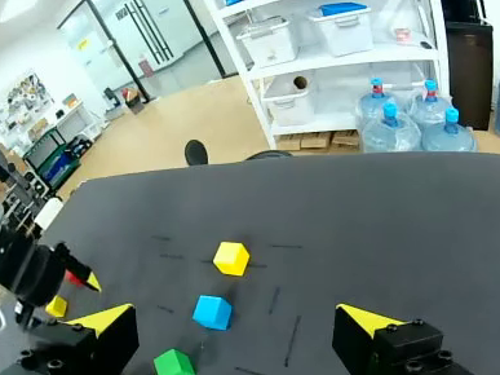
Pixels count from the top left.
Question: How far is the blue cube @ [212, 313] from the green cube @ [175, 370]? Reply in plain English.
Answer: The straight-line distance between the blue cube @ [212, 313] and the green cube @ [175, 370] is 3.0 inches.

Question: Could you tell me whether the yellow cube @ [231, 257] would fit into a gap 2 inches wide? True or false?
Answer: True

Question: Give the depth of the green cube @ [175, 370] relative to the camera. Reply in plain English.
Answer: The range from the camera to the green cube @ [175, 370] is 9.8 inches.

Question: Given the yellow cube @ [231, 257] and the blue cube @ [212, 313], return the one farther from the camera. Reply in plain English.
Answer: Given the yellow cube @ [231, 257] and the blue cube @ [212, 313], the farther one from the lens is the yellow cube.

Question: is the blue cube @ [212, 313] thinner than 2 inches across
True or false?
Answer: True

